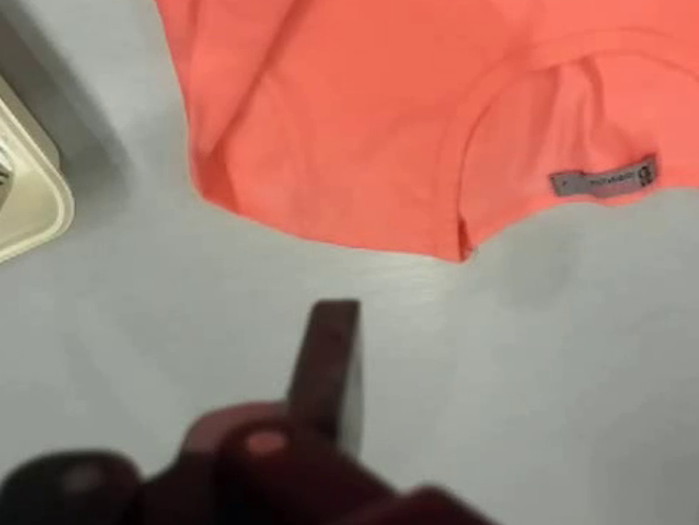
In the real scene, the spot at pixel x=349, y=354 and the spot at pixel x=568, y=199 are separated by 16.2 inches, point to point.
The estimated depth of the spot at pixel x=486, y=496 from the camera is 27.3 inches.
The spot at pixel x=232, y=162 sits 22.0 inches from the camera.
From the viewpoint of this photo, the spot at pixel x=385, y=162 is 21.5 inches away.
